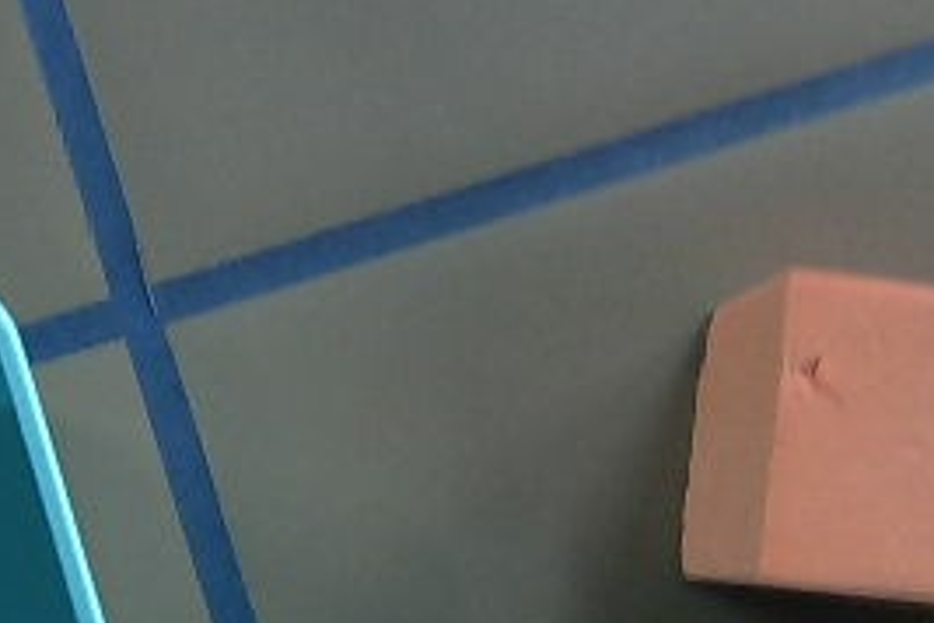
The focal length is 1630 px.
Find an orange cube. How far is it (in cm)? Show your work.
Position in the image: (890, 432)
Edge pixels: (874, 595), (909, 285)
Apparent size = √((909 - 874)² + (595 - 285)²) = 312 px
Physical size ≈ 6.1 cm
Depth = focal length × physical size / apparent size = 1630 × 6.1 / 312 = 31.9 cm
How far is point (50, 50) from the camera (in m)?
0.377
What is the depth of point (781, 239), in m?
0.378
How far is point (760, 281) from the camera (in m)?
0.378
